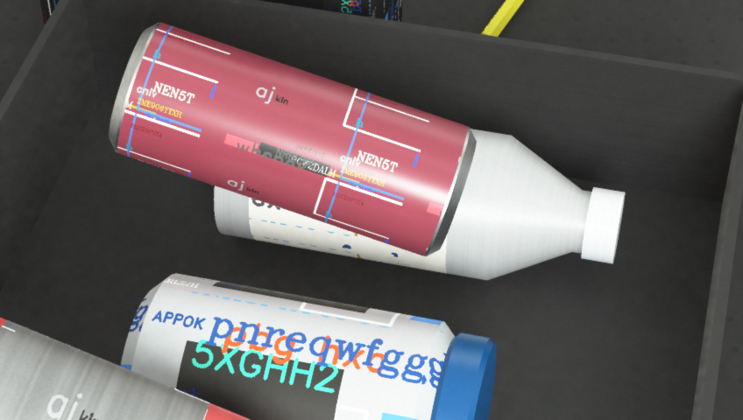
Query: whats closer to the camera the point at (421, 141) or the point at (63, 135)
Tell me briefly.
Result: It looks like the point at (421, 141) is nearer.
Query: The point at (442, 234) is less than 20 in from camera, true?
Result: no
Query: the depth at the point at (603, 417)? Tell me briefly.
Result: 27.4 in, roughly.
Query: Tell me the distance between the camera and the can near (291, 139). Tell me briefly.
Result: Maybe 25.8 in.
